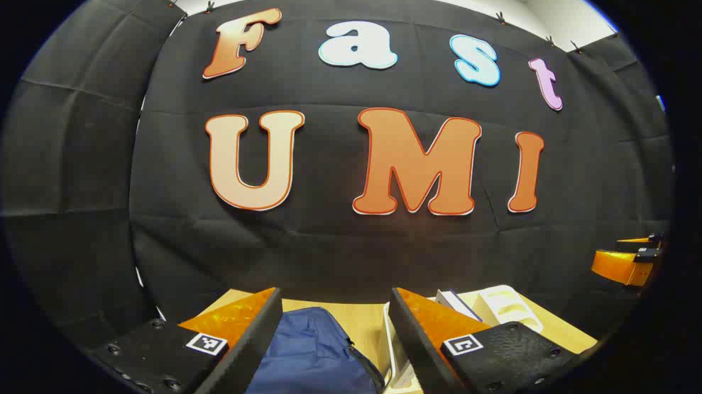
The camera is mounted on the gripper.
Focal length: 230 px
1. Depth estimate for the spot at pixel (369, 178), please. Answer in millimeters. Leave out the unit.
613
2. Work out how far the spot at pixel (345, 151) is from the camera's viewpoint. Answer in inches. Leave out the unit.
23.7
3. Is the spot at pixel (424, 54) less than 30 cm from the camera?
No.
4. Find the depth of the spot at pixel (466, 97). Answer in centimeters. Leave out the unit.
57.0
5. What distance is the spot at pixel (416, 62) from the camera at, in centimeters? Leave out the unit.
56.2
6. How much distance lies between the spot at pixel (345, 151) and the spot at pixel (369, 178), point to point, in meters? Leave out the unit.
0.106
